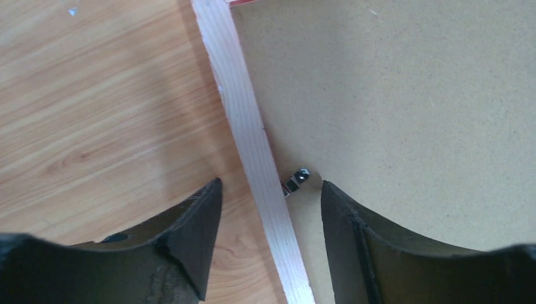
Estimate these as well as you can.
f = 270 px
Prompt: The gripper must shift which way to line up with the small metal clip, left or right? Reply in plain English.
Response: From what I can see, right.

